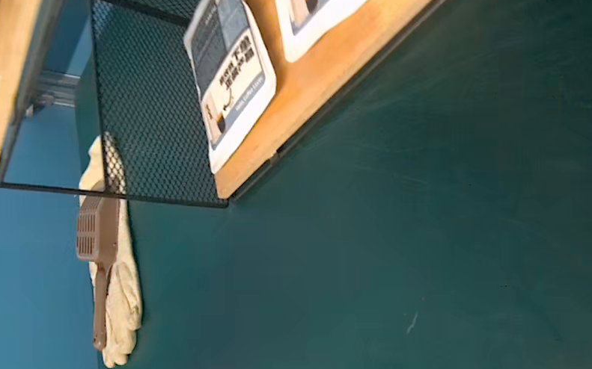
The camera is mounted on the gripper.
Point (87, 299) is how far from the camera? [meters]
0.720 m.

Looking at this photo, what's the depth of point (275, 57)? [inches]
13.4 in.

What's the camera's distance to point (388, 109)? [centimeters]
27.5 cm.

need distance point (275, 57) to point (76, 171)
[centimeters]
54.5 cm.

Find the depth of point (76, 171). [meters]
0.778 m.

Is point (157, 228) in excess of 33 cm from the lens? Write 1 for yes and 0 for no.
1

